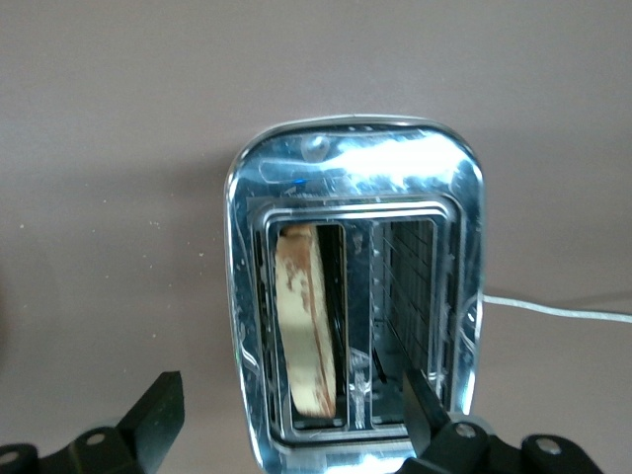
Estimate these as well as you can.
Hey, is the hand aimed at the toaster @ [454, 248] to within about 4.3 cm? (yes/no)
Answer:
No.
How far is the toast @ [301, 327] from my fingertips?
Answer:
Roughly 58 mm.
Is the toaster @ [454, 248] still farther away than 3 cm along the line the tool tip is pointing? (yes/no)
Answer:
Yes.
